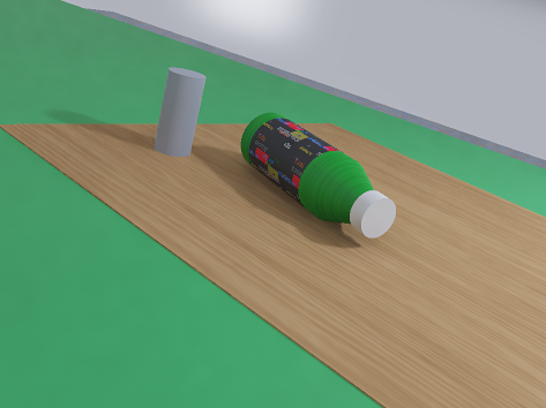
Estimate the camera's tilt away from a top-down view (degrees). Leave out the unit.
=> 70
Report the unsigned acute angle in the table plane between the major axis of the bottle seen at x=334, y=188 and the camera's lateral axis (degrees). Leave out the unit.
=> 60
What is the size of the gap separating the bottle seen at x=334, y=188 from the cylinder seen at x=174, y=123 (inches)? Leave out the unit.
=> 1.5
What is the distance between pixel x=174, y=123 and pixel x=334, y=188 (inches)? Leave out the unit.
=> 6.0
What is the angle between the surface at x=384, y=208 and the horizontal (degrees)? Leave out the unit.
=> 90
